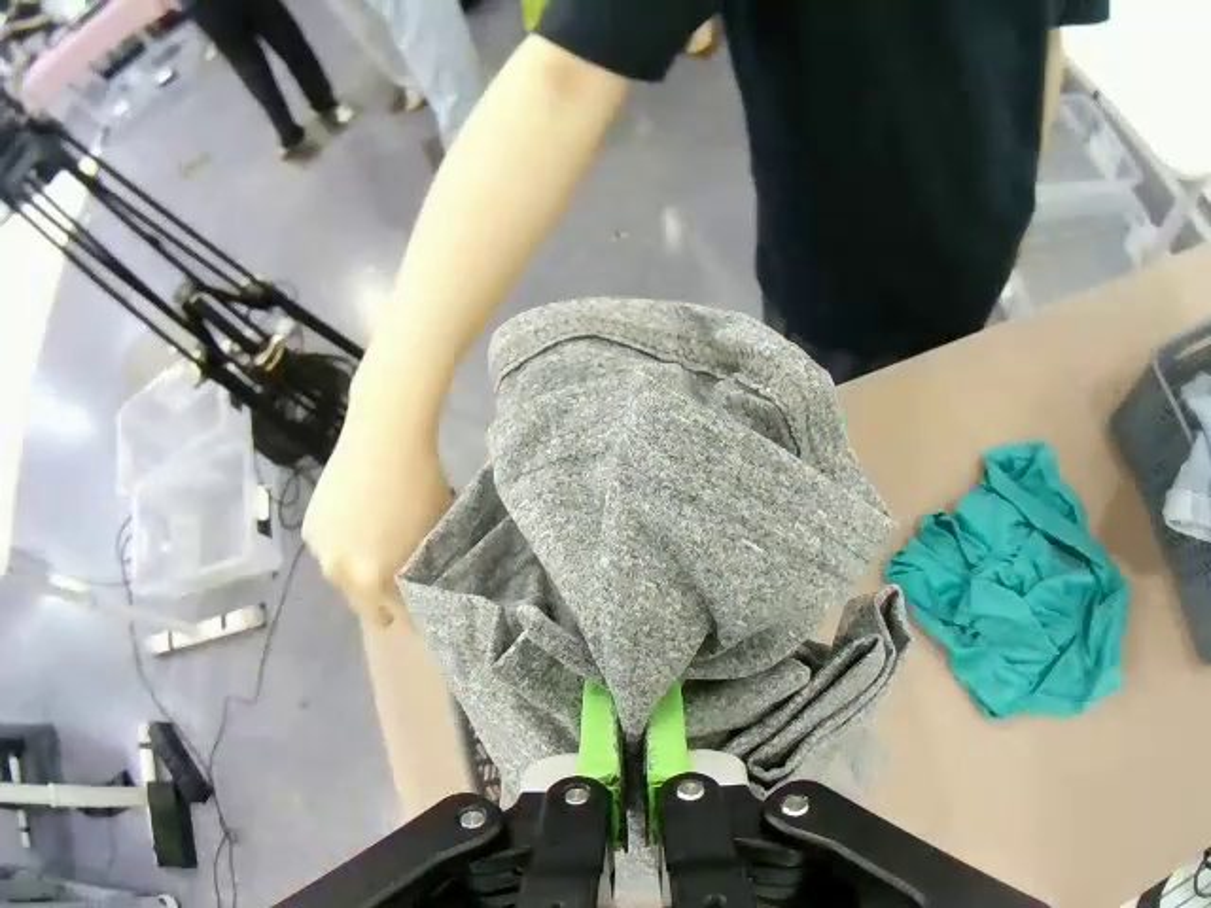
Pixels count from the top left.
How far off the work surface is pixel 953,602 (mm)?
36 mm
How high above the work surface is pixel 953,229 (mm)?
122 mm
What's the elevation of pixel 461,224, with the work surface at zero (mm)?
341 mm
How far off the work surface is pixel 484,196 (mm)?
343 mm
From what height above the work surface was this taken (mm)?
611 mm
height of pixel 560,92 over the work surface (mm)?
357 mm
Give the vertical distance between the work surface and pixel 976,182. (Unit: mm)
174 mm
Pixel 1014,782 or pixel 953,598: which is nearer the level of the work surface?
Pixel 1014,782
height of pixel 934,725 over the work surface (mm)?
0 mm
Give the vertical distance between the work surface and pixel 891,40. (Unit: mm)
312 mm
